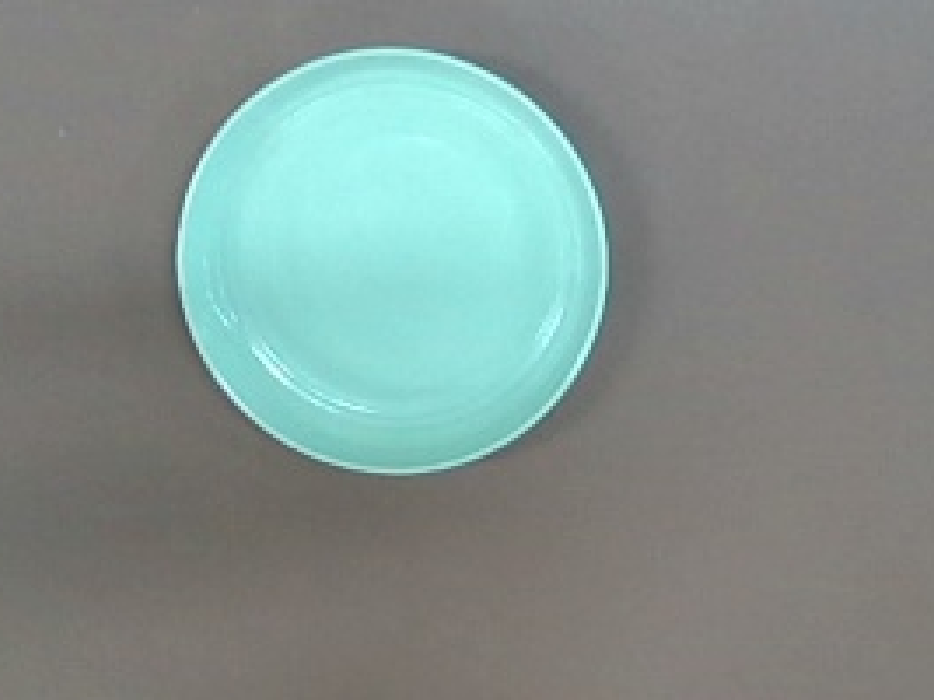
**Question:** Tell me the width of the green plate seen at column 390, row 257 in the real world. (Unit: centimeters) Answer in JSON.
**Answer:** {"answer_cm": 19.9}

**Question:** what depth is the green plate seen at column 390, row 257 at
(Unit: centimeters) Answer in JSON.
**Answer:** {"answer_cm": 64.5}

